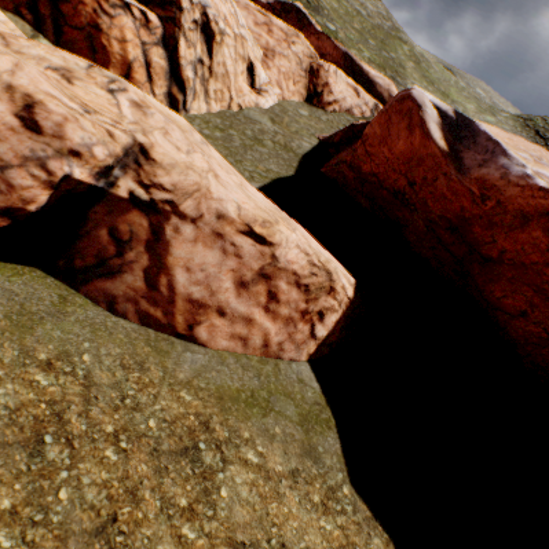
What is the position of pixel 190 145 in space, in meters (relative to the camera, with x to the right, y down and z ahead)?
(-2.51, -3.83, 13.94)

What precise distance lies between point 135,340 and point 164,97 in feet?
44.9

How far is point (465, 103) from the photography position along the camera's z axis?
51.8 m

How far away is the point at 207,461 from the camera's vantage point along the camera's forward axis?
30.2ft

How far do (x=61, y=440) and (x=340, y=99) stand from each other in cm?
2879

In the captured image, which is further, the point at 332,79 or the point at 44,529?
the point at 332,79

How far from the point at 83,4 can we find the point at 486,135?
16318mm

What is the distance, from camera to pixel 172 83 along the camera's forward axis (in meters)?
20.8

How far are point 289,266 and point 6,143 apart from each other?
7320mm

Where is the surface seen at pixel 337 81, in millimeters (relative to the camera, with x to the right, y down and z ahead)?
(4472, -13189, 31956)

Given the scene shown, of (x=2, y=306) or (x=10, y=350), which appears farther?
(x=2, y=306)

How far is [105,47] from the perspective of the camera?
18.9m

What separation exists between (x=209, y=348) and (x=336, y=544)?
220 inches

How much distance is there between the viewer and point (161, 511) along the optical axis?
8.11m

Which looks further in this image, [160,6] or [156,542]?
[160,6]

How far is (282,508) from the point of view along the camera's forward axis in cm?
902

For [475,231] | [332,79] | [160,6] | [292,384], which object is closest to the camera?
[292,384]

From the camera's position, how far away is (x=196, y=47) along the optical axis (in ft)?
71.0

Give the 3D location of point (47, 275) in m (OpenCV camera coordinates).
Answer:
(-5.53, 0.10, 11.09)

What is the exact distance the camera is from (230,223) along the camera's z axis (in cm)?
1256

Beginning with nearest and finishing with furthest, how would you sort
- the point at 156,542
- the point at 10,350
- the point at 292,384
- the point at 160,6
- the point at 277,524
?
the point at 156,542
the point at 277,524
the point at 10,350
the point at 292,384
the point at 160,6

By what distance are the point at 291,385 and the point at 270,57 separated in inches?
937

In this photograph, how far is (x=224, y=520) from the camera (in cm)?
840
